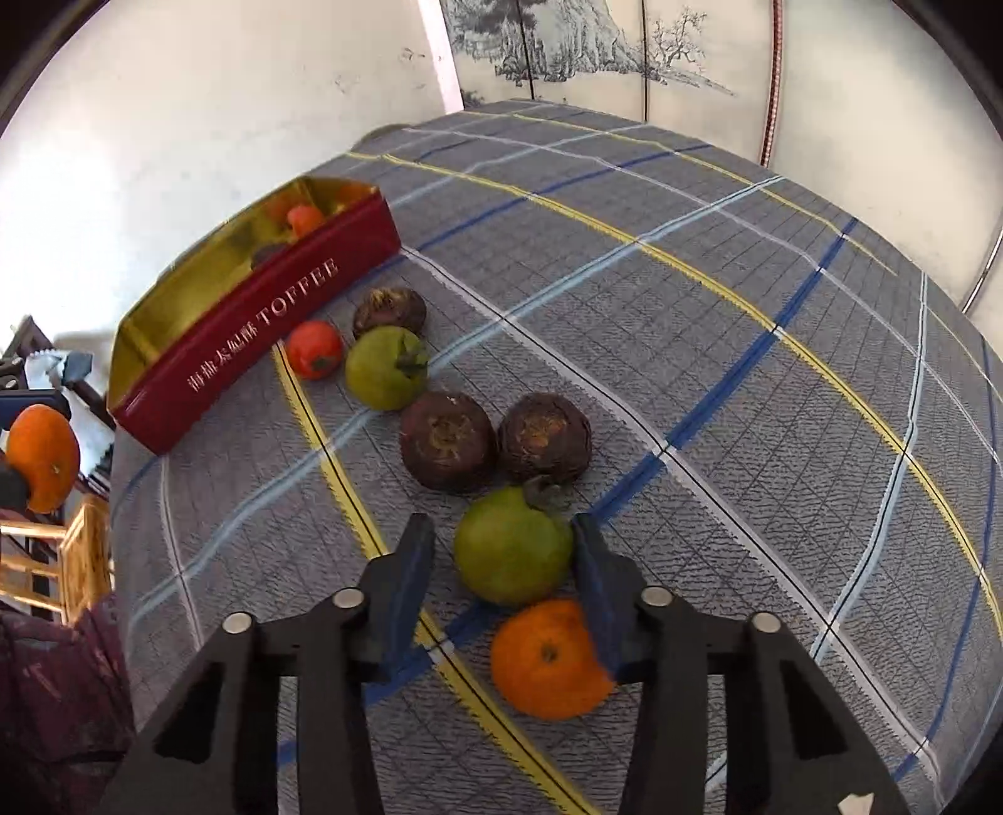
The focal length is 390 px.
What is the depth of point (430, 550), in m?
0.108
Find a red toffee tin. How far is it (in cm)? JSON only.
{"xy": [264, 333], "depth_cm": 20.3}
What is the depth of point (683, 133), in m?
0.673
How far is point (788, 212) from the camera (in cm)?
23.6
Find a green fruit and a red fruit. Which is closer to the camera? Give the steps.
Green fruit: pixel (511, 546), depth ≈ 10.0 cm
Red fruit: pixel (315, 350), depth ≈ 17.1 cm
Compare the depths: 10.0 < 17.1
Closer to the camera: green fruit
